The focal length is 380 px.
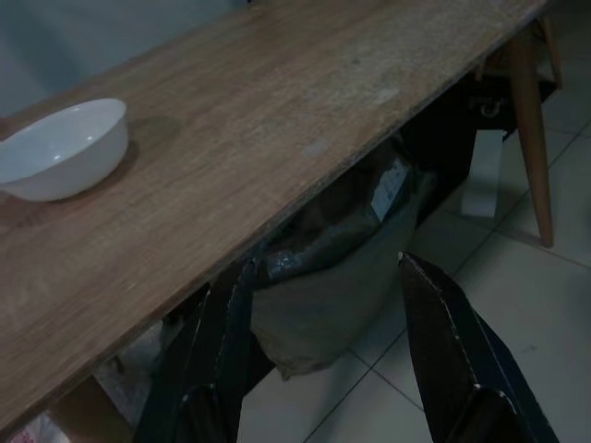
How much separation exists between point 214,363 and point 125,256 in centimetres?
24.7

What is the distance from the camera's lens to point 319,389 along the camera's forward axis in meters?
0.849

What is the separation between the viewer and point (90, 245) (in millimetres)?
310

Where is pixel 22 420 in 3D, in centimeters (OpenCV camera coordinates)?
(-15.4, 11.1, 21.1)

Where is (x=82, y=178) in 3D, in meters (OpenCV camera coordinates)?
(-0.212, -0.042, 0.370)

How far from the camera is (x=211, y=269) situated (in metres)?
0.254

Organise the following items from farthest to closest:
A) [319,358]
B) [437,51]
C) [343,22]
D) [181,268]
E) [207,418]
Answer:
[319,358] > [343,22] > [437,51] > [181,268] > [207,418]

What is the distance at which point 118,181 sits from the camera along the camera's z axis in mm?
378

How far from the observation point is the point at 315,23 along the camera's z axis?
1.985 feet

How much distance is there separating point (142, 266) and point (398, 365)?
71.7cm

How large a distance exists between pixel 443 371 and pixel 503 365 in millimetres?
14

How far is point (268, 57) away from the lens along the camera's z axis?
54.0cm

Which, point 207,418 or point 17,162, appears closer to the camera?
point 207,418

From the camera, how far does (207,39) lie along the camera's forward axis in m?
0.731

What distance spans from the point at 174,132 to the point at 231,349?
39.7 cm

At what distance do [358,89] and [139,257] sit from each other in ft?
0.860

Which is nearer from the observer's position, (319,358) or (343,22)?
(343,22)

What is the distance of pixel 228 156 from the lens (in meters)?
0.355

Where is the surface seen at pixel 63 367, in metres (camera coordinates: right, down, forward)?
(-0.143, 0.090, 0.229)

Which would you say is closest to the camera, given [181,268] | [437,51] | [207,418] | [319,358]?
[207,418]

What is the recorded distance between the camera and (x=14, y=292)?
292mm

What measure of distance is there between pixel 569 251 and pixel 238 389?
1.068m
